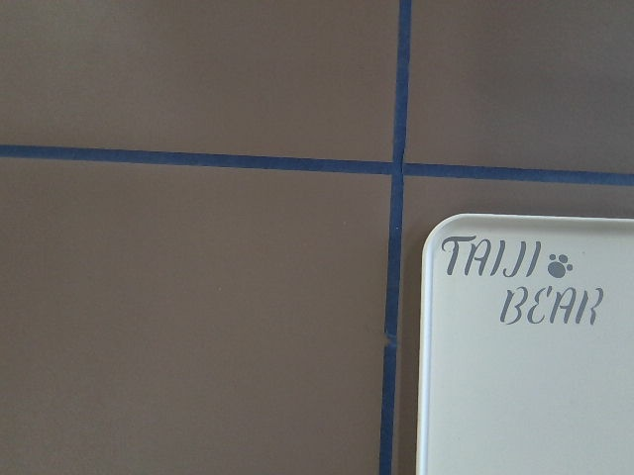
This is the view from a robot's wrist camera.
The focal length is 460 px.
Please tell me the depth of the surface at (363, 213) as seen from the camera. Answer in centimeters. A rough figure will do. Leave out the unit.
36
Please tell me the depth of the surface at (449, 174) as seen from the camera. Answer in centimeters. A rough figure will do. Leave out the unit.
37
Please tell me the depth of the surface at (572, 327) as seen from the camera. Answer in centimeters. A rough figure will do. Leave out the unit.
36
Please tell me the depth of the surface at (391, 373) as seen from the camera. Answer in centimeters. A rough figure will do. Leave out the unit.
36
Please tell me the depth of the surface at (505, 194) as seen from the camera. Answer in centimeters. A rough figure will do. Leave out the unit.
37
